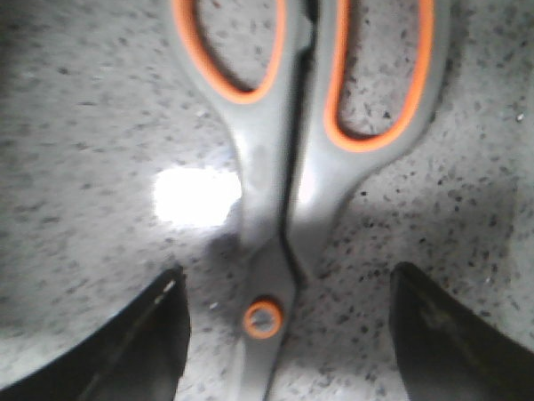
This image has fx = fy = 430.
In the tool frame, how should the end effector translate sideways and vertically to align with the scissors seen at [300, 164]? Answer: 0.3 cm right; 3.2 cm up
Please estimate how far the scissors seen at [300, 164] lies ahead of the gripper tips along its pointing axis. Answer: 1.7 cm
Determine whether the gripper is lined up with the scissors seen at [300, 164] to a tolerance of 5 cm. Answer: Yes
